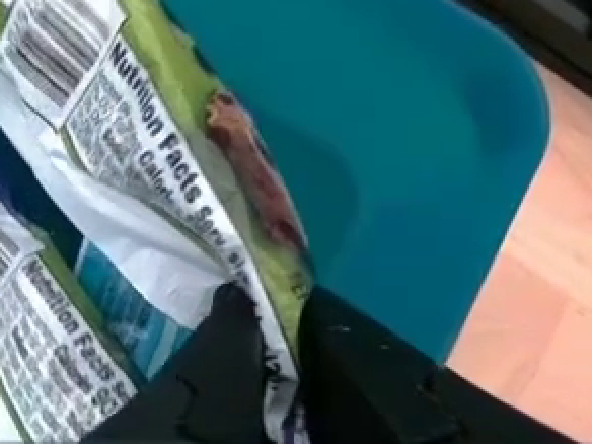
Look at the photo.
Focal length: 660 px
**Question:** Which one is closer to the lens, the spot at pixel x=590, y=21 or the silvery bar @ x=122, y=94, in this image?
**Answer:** The silvery bar @ x=122, y=94.

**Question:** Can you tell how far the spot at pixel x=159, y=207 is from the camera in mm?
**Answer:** 106 mm.

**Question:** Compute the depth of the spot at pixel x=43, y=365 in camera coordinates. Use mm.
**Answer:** 116 mm.

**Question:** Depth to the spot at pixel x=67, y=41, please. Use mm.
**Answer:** 104 mm.

